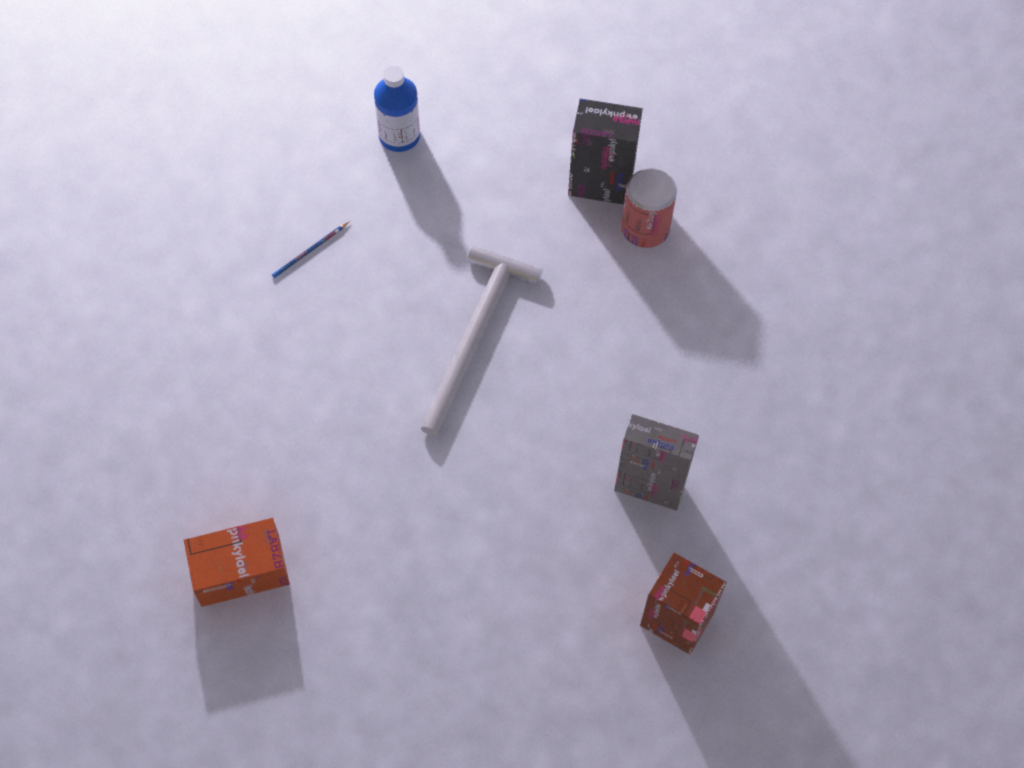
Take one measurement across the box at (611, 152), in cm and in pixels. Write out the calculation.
Physical span ≈ 9.5 cm
Edge pixels: (571, 146), (635, 156)
Apparent span = √((635 - 571)² + (156 - 146)²) = 65 px
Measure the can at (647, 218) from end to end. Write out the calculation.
Physical span ≈ 12.2 cm
Edge pixels: (643, 247), (654, 169)
Apparent span = √((654 - 643)² + (247 - 169)²) = 79 px
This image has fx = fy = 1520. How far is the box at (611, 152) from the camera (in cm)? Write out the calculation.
Distance = focal length · physical span / apparent span = 1520 · 9.5 / 65 = 222.2 cm
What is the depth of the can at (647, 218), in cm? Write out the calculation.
Distance = focal length · physical span / apparent span = 1520 · 12.2 / 79 = 234.7 cm
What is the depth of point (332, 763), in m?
1.940
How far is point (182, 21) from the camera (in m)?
2.484
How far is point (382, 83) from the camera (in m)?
2.272
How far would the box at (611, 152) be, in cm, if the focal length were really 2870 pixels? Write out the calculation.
Distance = focal length · physical span / apparent span = 2870 · 9.5 / 65 = 419.5 cm
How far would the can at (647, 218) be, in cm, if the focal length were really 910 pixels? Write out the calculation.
Distance = focal length · physical span / apparent span = 910 · 12.2 / 79 = 140.5 cm
